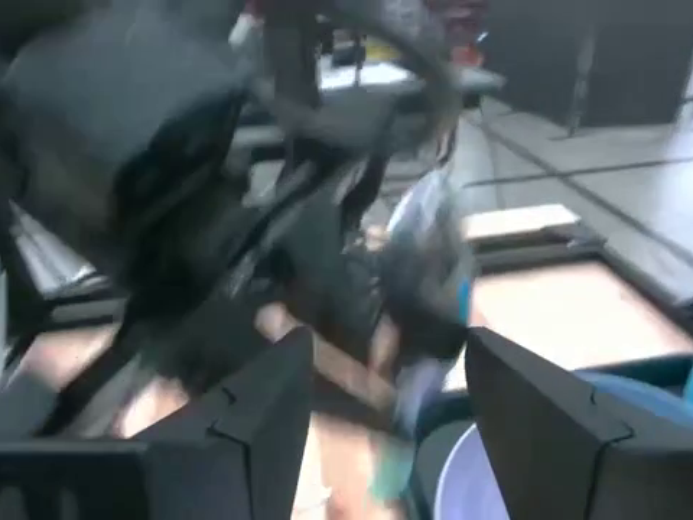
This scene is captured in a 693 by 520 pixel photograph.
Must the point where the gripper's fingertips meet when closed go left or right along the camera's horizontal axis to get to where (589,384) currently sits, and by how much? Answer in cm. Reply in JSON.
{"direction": "right", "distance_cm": 2.9}

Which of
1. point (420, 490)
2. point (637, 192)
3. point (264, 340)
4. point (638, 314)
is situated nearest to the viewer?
point (264, 340)

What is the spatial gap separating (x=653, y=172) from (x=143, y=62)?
3.750m

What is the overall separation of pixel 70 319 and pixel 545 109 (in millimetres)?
4279

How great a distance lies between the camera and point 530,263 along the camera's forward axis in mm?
620

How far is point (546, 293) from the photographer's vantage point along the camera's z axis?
57.5 cm

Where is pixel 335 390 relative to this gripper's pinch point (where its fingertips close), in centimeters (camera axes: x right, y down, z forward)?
(-1.4, 2.0, 3.2)

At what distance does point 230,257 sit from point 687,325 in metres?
0.531

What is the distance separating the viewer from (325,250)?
0.514 feet

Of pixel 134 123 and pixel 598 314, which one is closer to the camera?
pixel 134 123

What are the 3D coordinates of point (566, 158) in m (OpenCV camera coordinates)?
(1.620, -0.749, 3.440)

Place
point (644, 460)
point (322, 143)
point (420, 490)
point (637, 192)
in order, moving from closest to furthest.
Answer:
point (644, 460), point (322, 143), point (420, 490), point (637, 192)

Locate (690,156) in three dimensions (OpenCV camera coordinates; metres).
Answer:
(2.479, -0.743, 3.348)

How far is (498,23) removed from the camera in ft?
13.763

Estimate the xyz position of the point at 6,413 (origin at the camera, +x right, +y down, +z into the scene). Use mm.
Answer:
(-85, 39, 116)

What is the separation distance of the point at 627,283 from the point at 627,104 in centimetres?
386.0

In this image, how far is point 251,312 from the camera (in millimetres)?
144

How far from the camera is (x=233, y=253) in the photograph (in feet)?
0.488

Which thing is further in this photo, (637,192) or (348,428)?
(637,192)

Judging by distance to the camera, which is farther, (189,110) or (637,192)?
(637,192)

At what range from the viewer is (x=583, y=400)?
0.069 m

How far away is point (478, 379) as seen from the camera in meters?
0.096

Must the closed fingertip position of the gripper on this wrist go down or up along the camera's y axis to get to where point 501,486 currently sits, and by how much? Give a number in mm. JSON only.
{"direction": "down", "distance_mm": 23}

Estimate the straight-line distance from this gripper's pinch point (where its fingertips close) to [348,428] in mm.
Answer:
45

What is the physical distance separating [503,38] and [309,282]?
15.549 ft

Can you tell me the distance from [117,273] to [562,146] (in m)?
4.033

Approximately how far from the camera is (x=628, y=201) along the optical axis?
2.784 metres
